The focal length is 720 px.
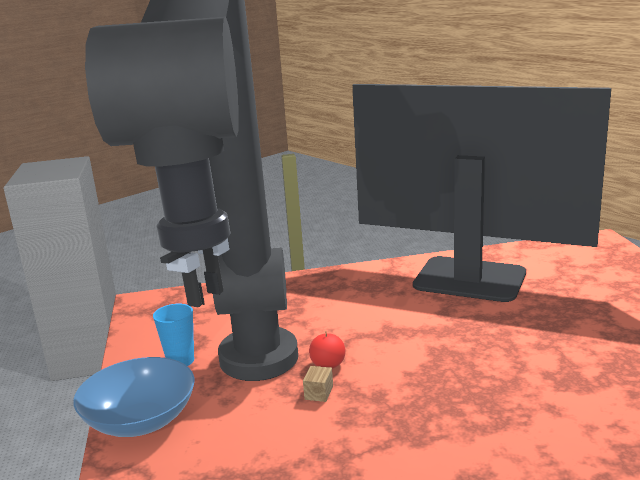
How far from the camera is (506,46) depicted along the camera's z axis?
3.97 m

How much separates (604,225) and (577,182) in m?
2.65

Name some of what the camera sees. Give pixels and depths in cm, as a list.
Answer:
- bowl (134, 396): 122.2 cm
- block (318, 383): 117.6 cm

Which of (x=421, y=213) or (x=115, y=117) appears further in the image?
(x=421, y=213)

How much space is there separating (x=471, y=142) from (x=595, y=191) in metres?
0.26

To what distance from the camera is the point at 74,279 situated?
8.836 ft

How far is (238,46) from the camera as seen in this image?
3.415ft

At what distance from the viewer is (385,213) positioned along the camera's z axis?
62.57 inches

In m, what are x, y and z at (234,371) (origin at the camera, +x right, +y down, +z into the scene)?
(-0.149, 0.229, 1.257)

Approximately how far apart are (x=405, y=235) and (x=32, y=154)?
234.9 cm

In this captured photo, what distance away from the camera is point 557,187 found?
141.2 centimetres

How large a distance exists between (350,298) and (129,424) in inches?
23.27

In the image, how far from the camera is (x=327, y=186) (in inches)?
191.51

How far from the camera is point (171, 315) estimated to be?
1331mm

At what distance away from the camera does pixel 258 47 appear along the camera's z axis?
17.545ft

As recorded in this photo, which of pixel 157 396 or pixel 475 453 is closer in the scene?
pixel 475 453

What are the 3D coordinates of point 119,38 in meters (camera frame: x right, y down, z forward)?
(-0.175, -0.175, 0.628)

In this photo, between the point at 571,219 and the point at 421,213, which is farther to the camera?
the point at 421,213
